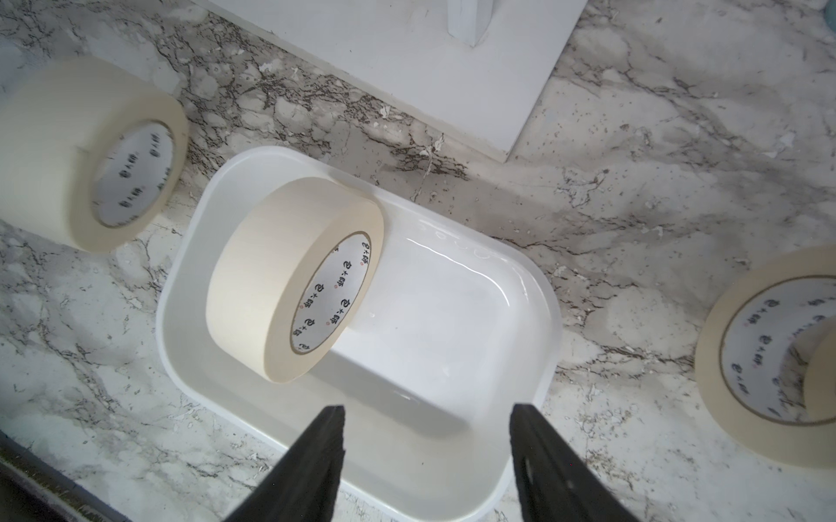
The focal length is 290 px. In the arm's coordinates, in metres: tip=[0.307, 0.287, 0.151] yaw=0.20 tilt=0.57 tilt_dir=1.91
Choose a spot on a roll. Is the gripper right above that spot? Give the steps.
Roll: at (94, 133)
Spot straight below the gripper: (441, 346)
Error right in the image: about -0.210 m
Error up in the image: about 0.129 m
Image right, in the arm's axes = (cos(yaw), sin(yaw)) = (cos(0.20), sin(0.20)) = (0.980, 0.199)
Image up, in the arm's axes = (-sin(yaw), cos(yaw)) = (-0.199, 0.980)
Move = error right * image right + error up * image up = -0.210 * (0.980, 0.199) + 0.129 * (-0.199, 0.980) = (-0.231, 0.085) m
New position = tip + move = (0.307, 0.287) + (-0.231, 0.085) = (0.076, 0.372) m
Length of the move = sqrt((-0.231)^2 + 0.085^2) = 0.246 m
Lined up (within 0.02 m)? 0.246 >= 0.02, so no
